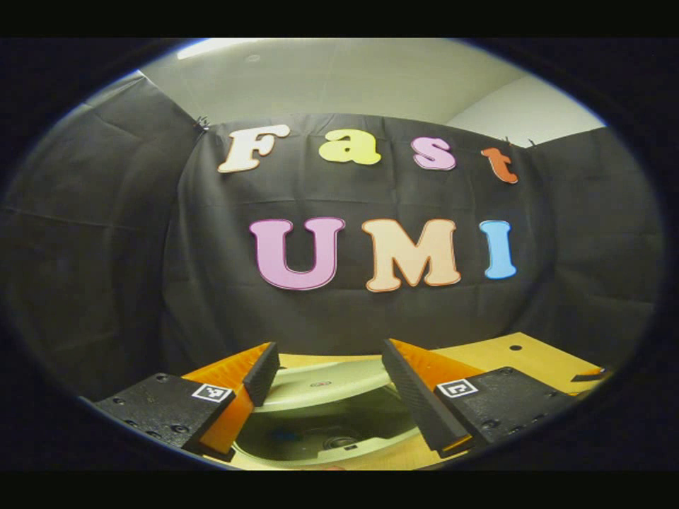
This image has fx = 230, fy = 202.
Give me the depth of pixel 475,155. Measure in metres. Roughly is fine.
It's 0.83 m away.

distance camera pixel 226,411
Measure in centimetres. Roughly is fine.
Roughly 6 cm.

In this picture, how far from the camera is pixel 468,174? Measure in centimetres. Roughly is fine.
Estimated at 81 cm.

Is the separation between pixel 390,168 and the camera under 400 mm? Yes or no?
No.

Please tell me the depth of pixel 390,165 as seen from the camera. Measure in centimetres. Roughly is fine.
About 84 cm.

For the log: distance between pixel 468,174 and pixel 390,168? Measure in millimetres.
They're about 371 mm apart.

